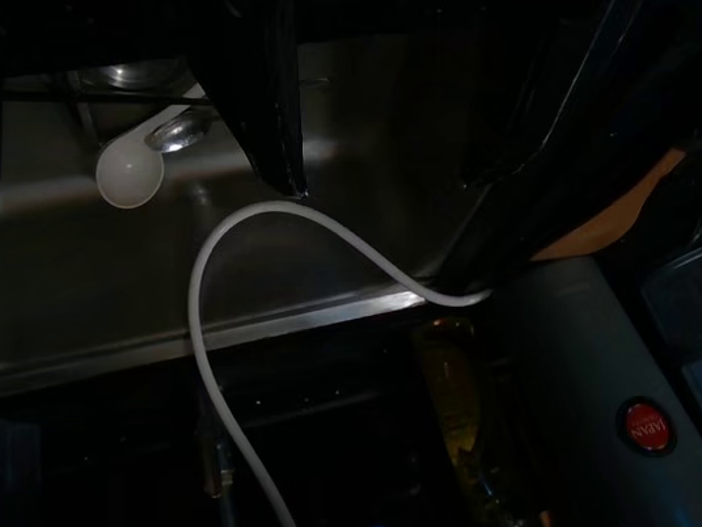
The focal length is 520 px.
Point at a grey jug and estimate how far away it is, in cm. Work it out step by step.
Position in the image: (620, 420)
Edges: (547, 448), (665, 376)
Size in pixels = sqrt((665 - 547)^2 + (448 - 376)^2) = 138 px
Physical size: about 12.2 cm
Depth = focal length * physical size / size in pixels = 520 * 12.2 / 138 = 46.0 cm
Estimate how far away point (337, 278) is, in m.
0.542
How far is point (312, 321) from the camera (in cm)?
53.5
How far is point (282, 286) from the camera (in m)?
0.537
